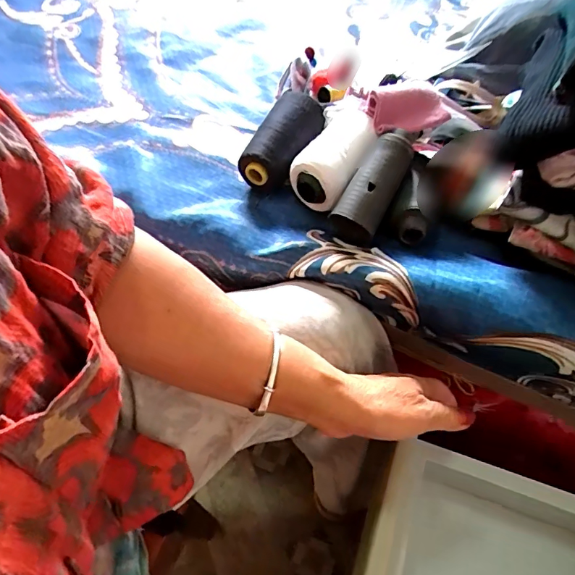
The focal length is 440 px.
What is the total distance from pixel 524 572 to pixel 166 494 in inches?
17.16

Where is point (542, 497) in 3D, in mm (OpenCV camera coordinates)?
(236, 195, 404)

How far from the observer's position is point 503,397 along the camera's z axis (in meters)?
0.418

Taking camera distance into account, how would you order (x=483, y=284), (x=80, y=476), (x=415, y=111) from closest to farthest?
(x=80, y=476)
(x=483, y=284)
(x=415, y=111)

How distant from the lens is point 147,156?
477 mm

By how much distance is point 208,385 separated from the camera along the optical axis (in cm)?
30.5

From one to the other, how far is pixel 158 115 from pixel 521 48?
16.64 inches

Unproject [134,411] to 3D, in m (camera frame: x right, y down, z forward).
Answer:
(-0.118, 0.095, 0.335)

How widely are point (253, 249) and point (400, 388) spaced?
0.579ft

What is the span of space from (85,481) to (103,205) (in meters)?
0.158

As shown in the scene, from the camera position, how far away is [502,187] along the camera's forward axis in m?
0.367

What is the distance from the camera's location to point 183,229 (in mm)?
417

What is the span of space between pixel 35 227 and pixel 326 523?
2.042 ft

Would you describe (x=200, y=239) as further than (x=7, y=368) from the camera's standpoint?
Yes

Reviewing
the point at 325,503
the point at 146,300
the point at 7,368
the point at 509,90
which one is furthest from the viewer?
the point at 325,503

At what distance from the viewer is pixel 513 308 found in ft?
1.114

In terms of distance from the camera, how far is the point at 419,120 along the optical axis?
0.413 metres

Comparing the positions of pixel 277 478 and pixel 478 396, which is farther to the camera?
pixel 277 478

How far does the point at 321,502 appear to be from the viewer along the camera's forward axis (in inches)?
24.55

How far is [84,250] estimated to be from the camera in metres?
0.243

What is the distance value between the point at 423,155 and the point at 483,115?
0.109 m

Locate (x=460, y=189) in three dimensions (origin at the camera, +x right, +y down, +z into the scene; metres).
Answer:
(0.154, -0.087, 0.388)

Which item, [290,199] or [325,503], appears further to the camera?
[325,503]
